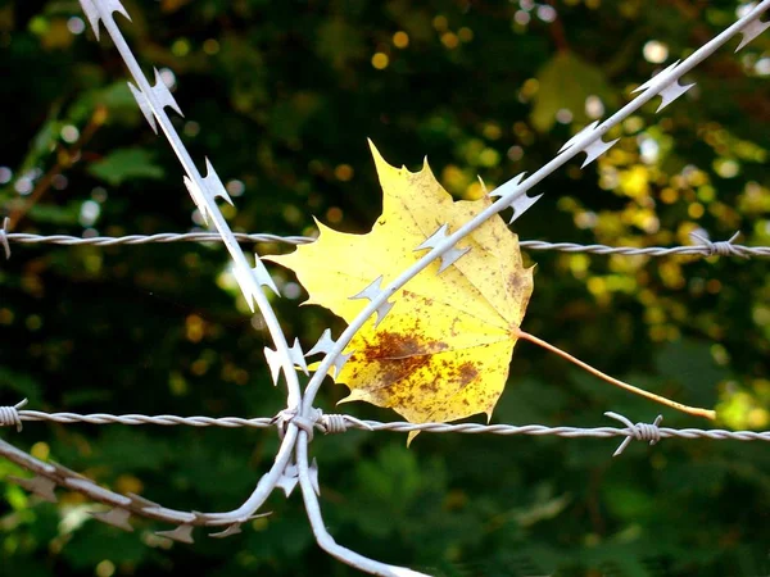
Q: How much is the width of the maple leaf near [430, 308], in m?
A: Around 0.094 m, I'd say.
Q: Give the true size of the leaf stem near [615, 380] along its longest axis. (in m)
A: It comes to about 0.084 m.
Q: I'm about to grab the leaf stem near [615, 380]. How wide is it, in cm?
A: 0.2 cm or so.
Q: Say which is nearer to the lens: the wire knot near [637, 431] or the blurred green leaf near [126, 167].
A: Going with the wire knot.
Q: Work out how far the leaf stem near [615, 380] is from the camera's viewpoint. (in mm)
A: Estimated at 577 mm.
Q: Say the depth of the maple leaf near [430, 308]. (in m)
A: 0.560 m or so.
